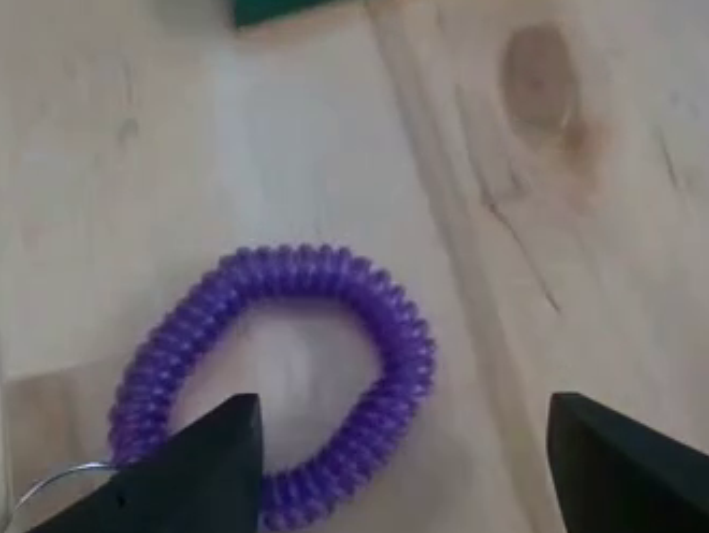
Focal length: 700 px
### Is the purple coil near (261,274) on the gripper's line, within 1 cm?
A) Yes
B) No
B) No

